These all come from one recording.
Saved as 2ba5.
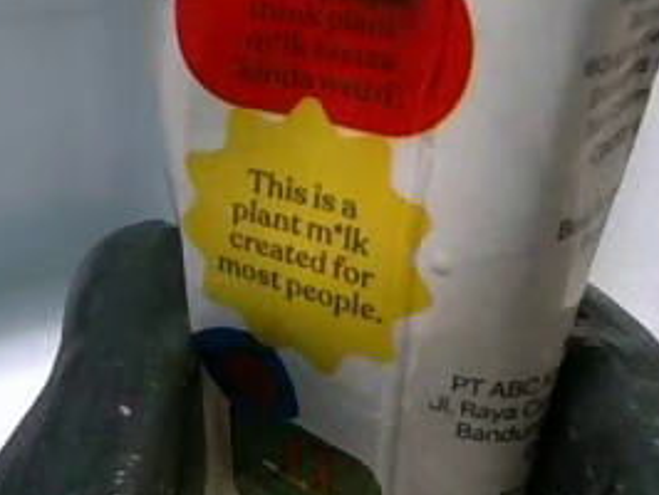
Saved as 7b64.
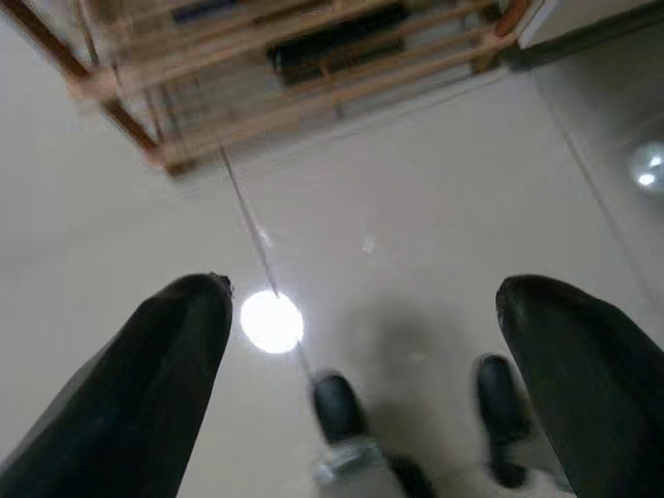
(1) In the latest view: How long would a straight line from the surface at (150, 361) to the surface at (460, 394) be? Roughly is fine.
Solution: 67 centimeters
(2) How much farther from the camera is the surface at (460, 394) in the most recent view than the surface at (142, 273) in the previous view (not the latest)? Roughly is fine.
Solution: 58 centimeters
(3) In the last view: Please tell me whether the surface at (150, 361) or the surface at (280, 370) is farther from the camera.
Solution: The surface at (280, 370)
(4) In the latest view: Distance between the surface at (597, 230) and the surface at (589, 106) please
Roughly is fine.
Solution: 23 centimeters
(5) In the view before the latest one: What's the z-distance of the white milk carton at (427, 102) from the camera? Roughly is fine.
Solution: 6 centimeters
